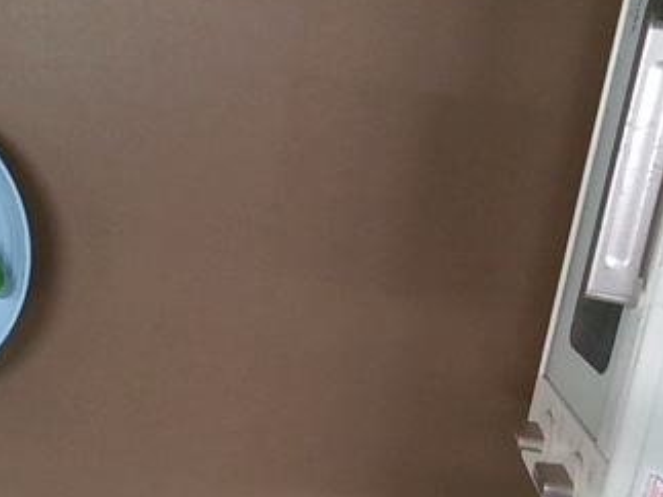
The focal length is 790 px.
Operator: How far is the point at (33, 341) from the door at (627, 202)? Give it in metres.
Robot: 0.438 m
Operator: Judging by depth only, is the point at (302, 454) nearer to the viewer than the door at (627, 202)? Answer yes or no.
Robot: no
Operator: camera to the point at (33, 341) distance pls
Give it in metres.
Robot: 0.599 m
Operator: Depth estimate for the point at (563, 11), please. Give it in metres.
Robot: 0.556 m
Operator: distance from camera to the point at (17, 27)? Give it in metres.
Robot: 0.570 m
